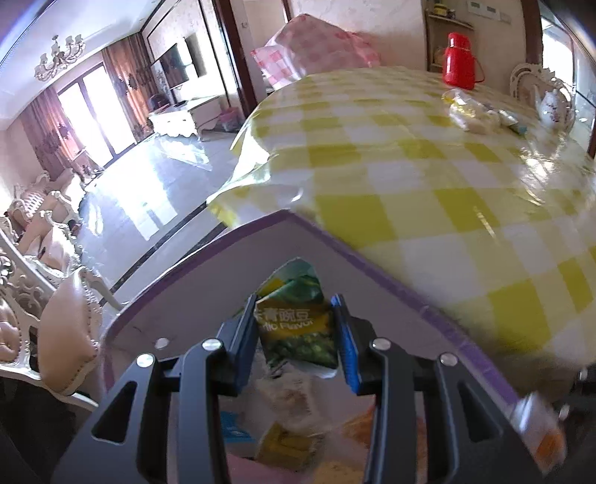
Prompt: How far should the jaws open to grab the green pea snack packet at pixel (x=292, y=311)? No need to be exact.
Response: 3 cm

Prompt: Which sits closer to the camera, the yellow checked cloth at pixel (x=485, y=224) or the green pea snack packet at pixel (x=292, y=311), in this frame?
Response: the green pea snack packet

